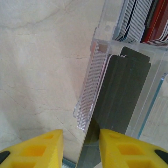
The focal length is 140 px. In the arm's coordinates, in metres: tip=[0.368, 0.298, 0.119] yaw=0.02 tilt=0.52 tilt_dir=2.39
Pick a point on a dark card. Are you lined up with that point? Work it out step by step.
Dark card: pixel (122, 91)
Where the gripper would land: (80, 136)
Offset right in the image ≈ 0.025 m
Offset up in the image ≈ 0.030 m
Image right, in the arm's axes = (cos(yaw), sin(yaw)) = (cos(0.02), sin(0.02)) = (1.000, 0.020)
Image up, in the arm's axes = (-sin(yaw), cos(yaw)) = (-0.020, 1.000)
Move = offset right · image right + offset up · image up = 0.025 · (1.000, 0.020) + 0.030 · (-0.020, 1.000) = (0.024, 0.030) m
New position = tip + move = (0.368, 0.298) + (0.024, 0.030) = (0.392, 0.328) m
Distance to move = √(0.024² + 0.030²) = 0.038 m
Lined up (within 0.02 m)? 0.038 ≥ 0.02, so no
